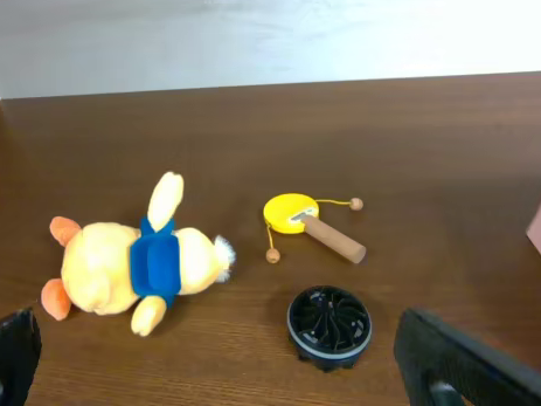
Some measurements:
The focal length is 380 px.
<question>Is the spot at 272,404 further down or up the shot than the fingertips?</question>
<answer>down</answer>
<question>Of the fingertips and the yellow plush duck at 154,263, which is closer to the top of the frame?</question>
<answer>the yellow plush duck at 154,263</answer>
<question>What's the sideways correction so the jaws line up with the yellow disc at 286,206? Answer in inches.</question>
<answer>right by 2.4 inches</answer>
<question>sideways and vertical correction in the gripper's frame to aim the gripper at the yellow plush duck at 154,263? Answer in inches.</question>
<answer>left by 1.8 inches, down by 3.3 inches</answer>
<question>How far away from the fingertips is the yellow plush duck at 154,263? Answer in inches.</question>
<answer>approx. 6.8 inches</answer>
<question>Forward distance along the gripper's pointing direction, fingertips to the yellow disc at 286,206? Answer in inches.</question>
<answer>approx. 9.3 inches</answer>
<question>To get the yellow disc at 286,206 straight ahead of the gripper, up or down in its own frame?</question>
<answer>down</answer>
